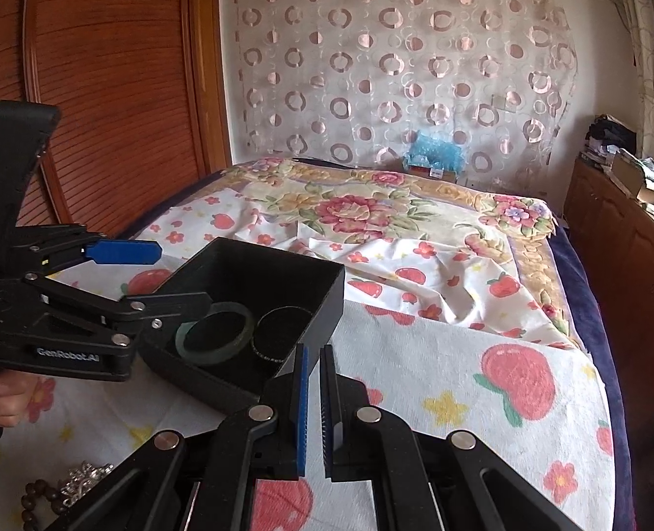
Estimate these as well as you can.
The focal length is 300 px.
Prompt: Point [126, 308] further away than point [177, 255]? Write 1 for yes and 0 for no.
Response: 0

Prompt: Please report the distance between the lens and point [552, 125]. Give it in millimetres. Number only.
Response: 1333

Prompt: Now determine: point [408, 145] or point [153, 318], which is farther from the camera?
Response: point [408, 145]

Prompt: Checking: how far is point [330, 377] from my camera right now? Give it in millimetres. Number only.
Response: 98

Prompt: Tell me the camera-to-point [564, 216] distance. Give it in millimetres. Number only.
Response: 1558

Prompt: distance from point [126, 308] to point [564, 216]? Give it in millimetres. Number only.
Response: 2259

